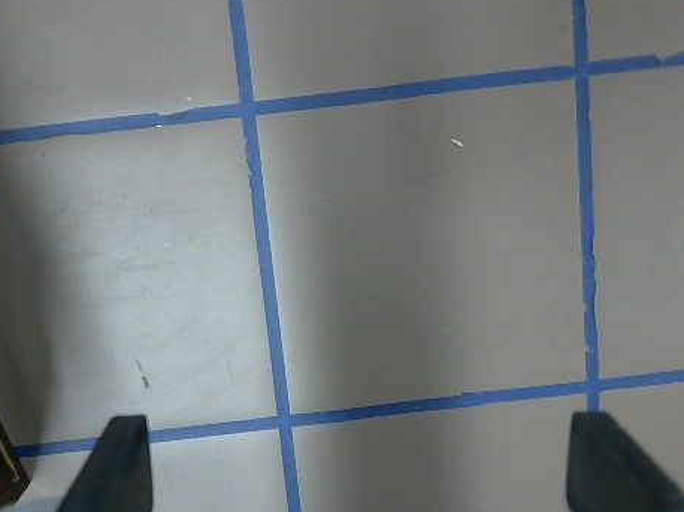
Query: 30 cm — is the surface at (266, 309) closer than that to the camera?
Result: no
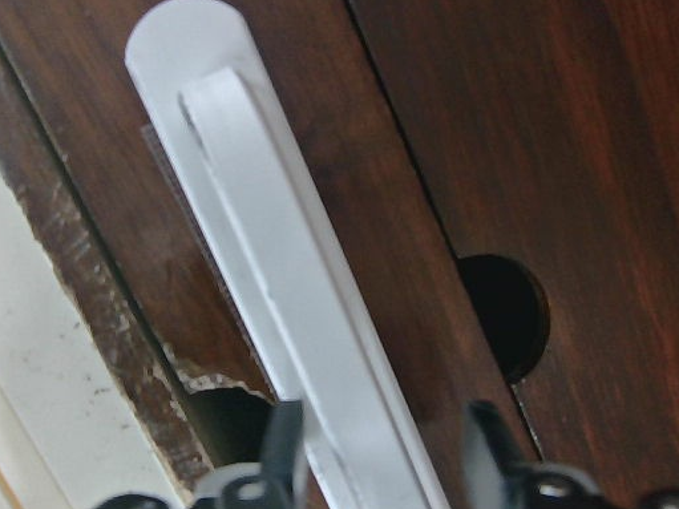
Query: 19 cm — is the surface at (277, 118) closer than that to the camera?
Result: yes
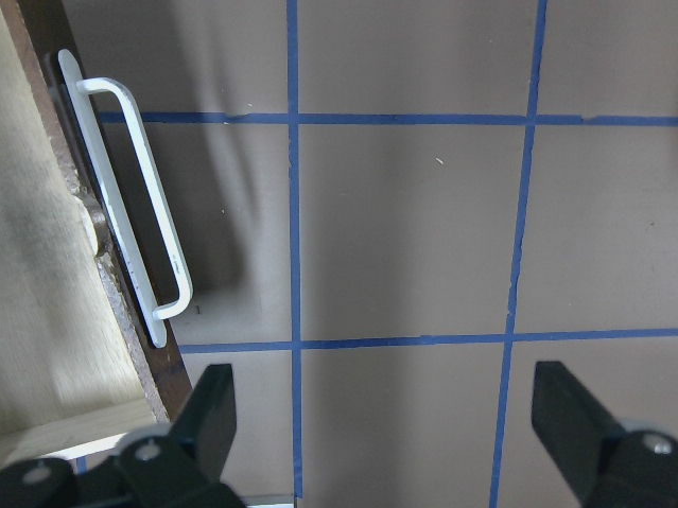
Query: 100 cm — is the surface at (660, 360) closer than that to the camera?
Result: yes
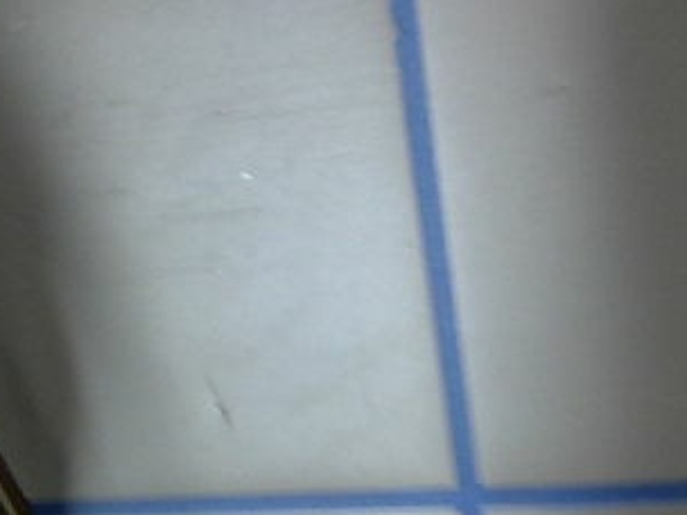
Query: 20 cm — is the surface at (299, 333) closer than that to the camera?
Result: no
